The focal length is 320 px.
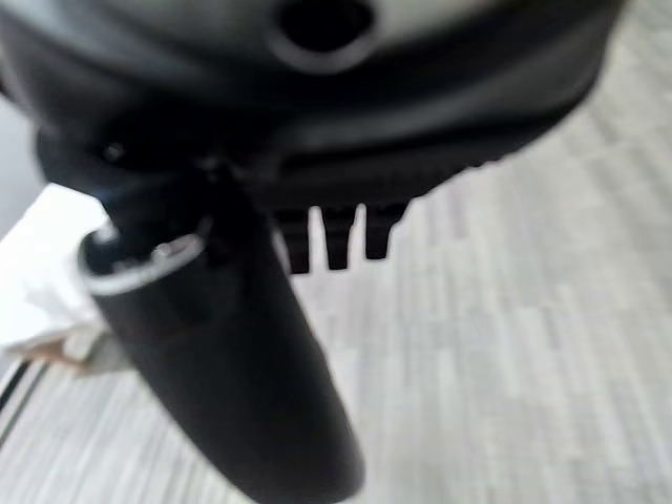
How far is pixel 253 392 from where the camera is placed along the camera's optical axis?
60 mm

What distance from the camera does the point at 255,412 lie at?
0.201ft

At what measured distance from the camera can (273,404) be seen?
0.063m

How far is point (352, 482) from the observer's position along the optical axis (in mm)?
83

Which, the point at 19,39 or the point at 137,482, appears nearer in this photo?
the point at 19,39

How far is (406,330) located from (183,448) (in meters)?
0.719

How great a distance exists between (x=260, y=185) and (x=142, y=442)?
1.268m

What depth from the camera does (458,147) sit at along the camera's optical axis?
50mm

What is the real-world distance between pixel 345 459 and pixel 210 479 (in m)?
0.929

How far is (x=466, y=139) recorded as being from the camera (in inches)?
1.94

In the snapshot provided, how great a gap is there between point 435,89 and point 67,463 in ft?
5.568

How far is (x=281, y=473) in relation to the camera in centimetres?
6.9

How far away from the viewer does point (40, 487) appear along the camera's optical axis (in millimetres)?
1183

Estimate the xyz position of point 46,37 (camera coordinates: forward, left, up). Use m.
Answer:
(0.039, 0.036, 0.028)

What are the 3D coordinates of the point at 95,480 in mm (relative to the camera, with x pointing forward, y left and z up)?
(1031, 789, -715)

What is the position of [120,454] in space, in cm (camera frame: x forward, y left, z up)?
(103.5, 70.4, -62.7)

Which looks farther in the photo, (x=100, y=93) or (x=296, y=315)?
(x=296, y=315)

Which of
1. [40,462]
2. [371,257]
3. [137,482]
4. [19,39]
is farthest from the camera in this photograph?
[40,462]

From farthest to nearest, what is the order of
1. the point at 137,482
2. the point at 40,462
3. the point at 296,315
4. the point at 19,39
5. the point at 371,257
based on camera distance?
1. the point at 40,462
2. the point at 137,482
3. the point at 371,257
4. the point at 296,315
5. the point at 19,39

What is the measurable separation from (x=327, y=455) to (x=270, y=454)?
1.5cm

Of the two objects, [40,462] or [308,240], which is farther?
[40,462]

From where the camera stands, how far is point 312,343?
7.0cm

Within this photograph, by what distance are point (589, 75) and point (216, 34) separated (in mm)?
55
